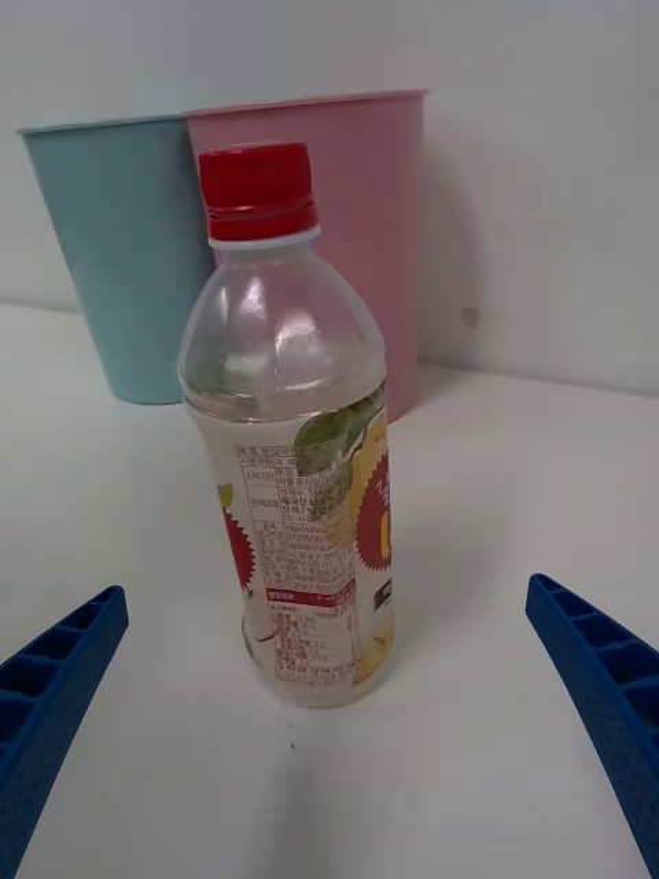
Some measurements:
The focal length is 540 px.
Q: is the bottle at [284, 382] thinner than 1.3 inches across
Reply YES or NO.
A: NO
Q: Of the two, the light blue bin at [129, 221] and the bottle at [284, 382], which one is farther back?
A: The light blue bin
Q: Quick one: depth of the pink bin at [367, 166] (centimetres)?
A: 32.3 centimetres
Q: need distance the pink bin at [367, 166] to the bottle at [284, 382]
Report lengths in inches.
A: 9.0 inches
